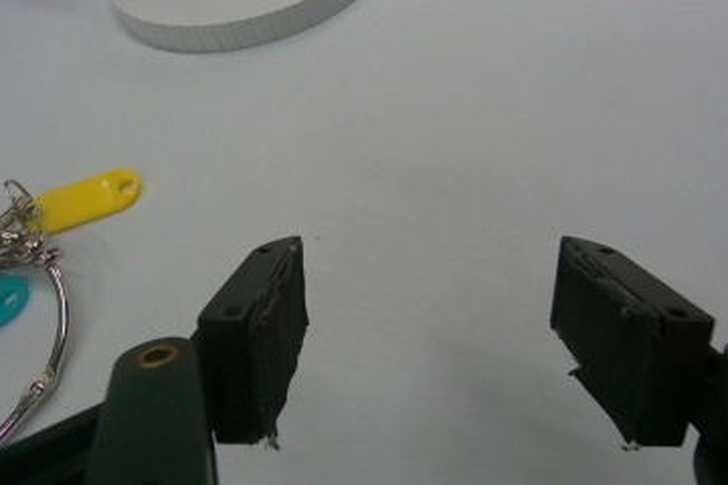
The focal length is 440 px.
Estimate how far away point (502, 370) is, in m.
0.137
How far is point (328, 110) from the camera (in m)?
0.207
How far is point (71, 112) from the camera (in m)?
0.225
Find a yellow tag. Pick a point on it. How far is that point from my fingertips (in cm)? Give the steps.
Where the fingertips would meet: pixel (426, 267), depth: about 11.2 cm
Yellow tag: pixel (89, 199), depth: about 18.7 cm
Ahead = object depth - fingertip depth = 18.7 - 11.2 = 7.5 cm
Right of the fingertips: about -13.8 cm
Down from the fingertips: about -2.5 cm
Total distance = sqrt(ahead^2 + right^2 + down^2) = sqrt(7.5^2 + (-13.8)^2 + (-2.5)^2) = 15.9 cm
